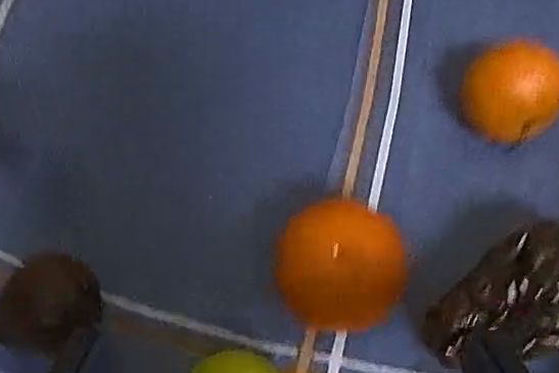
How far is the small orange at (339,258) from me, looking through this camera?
The camera is 169 mm from the small orange at (339,258).
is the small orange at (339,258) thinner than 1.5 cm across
No.
